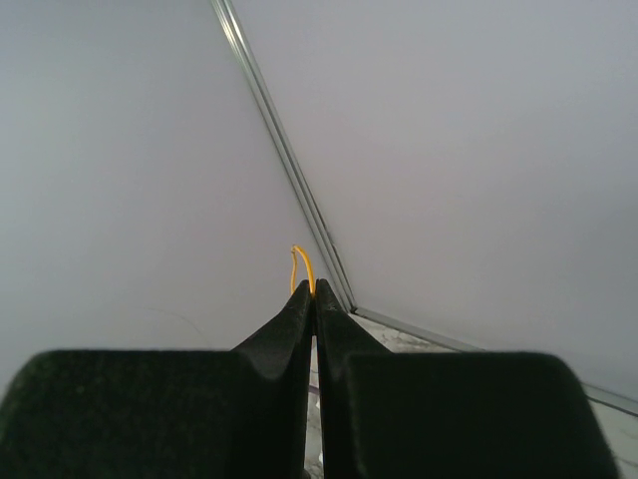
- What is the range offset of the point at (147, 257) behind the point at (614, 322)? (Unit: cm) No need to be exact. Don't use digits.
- Seventeen centimetres.
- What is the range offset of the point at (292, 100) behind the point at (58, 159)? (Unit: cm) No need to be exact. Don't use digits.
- Nineteen centimetres.
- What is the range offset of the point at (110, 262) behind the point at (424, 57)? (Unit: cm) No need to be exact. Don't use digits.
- Sixteen centimetres.
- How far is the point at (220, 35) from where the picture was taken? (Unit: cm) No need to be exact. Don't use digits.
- Eighty-three centimetres.
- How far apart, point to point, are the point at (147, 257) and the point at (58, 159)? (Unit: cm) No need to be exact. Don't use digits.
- Twenty-three centimetres.
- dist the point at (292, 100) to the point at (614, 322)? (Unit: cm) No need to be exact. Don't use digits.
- Seventy-two centimetres.
